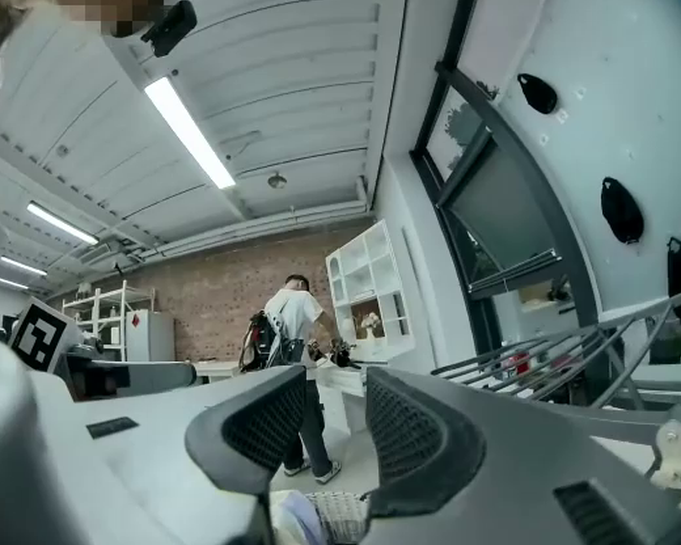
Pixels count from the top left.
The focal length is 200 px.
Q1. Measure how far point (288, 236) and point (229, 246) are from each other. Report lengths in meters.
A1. 0.98 metres

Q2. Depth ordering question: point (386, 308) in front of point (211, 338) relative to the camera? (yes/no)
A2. yes

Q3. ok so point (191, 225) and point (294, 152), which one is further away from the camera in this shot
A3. point (191, 225)

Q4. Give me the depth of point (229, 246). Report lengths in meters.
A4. 2.84 metres

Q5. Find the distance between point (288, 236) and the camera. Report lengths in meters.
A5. 2.85 metres

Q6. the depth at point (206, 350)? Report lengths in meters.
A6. 2.42 metres

